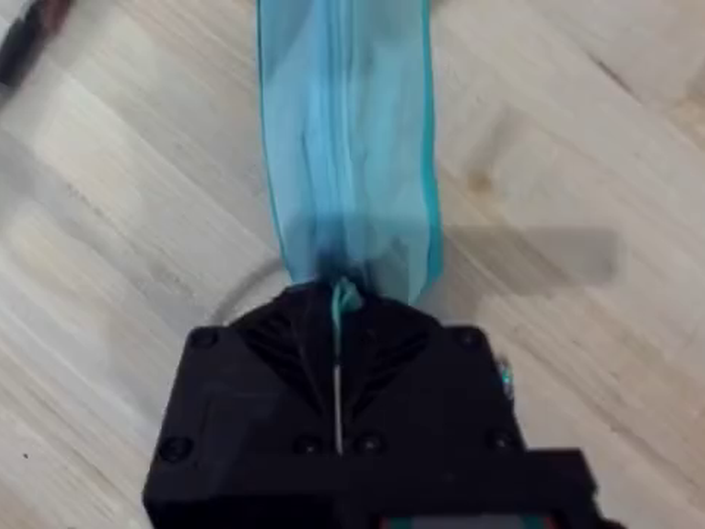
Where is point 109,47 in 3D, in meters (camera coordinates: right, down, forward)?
(-0.131, -0.117, 0.283)

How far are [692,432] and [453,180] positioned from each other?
0.587ft

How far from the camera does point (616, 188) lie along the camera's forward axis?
0.28 m

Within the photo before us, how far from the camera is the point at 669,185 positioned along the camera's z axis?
279 millimetres

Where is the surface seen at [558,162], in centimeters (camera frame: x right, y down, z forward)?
(10.6, -5.3, 28.0)

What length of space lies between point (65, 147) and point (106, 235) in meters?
0.05

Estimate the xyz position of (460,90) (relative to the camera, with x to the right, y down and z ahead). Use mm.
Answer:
(56, -90, 279)

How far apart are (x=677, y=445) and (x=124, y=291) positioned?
0.30m

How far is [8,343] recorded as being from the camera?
29.1 centimetres

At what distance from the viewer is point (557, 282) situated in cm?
28.3

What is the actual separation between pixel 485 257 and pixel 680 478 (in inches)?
5.96

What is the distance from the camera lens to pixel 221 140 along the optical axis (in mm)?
284

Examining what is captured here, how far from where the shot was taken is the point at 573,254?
0.28 metres

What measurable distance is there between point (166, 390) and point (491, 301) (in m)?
0.18

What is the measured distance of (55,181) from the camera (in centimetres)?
28.7

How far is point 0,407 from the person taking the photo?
292 millimetres

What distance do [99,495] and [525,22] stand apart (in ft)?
1.12

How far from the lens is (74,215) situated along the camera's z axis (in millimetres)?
287
